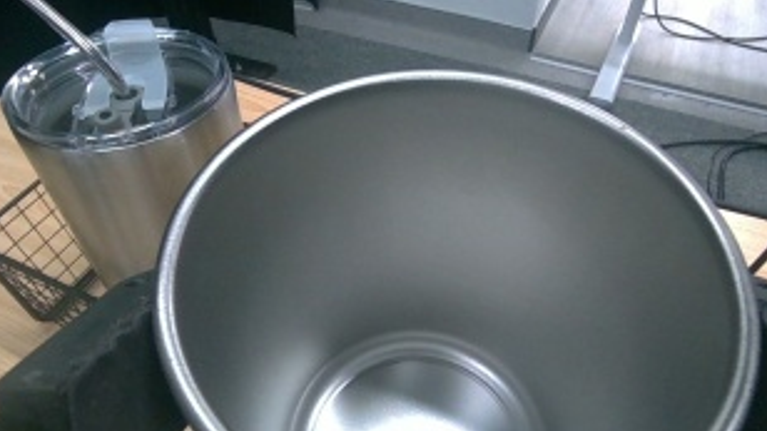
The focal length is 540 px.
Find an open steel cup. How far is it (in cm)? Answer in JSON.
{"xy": [451, 305], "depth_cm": 12.7}
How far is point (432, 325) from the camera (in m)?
0.131
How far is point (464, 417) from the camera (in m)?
0.123
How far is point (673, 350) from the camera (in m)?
0.086
